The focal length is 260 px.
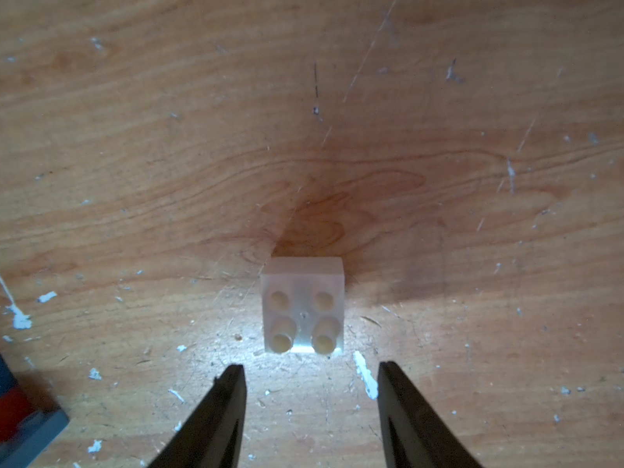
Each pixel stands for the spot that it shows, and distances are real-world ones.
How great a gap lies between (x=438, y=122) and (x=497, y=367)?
11.0cm

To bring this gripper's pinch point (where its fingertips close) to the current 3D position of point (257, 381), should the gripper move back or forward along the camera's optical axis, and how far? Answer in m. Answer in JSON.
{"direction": "forward", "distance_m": 0.039}

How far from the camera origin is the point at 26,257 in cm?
12.7

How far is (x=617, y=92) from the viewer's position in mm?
98

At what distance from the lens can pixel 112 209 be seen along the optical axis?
119 millimetres

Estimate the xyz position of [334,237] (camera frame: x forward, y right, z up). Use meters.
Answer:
(0.116, 0.010, -0.001)

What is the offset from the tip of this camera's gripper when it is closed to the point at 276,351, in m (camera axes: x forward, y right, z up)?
(0.007, -0.014, 0.006)

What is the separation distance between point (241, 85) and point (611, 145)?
148 mm

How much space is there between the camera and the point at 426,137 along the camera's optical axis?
10.5 centimetres

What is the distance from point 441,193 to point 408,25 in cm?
6.1

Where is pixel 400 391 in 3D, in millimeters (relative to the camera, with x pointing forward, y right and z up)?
(79, 26, -44)

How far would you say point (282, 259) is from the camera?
11.6cm

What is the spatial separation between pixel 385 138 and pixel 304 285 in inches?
2.51

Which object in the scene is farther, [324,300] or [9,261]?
[9,261]

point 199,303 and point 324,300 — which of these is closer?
point 324,300

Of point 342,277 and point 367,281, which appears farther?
point 367,281

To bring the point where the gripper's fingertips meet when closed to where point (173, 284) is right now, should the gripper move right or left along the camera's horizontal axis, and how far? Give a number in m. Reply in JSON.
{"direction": "left", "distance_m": 0.067}

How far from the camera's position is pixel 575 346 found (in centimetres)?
12.2

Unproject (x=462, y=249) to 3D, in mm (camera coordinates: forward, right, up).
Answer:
(115, 66, -6)

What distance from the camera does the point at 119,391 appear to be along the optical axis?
0.464 feet

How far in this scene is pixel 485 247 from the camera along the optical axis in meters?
0.114

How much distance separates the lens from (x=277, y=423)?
0.460ft

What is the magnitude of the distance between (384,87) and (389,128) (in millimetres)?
14

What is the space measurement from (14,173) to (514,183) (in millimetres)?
218

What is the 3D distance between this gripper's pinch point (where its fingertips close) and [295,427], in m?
0.064
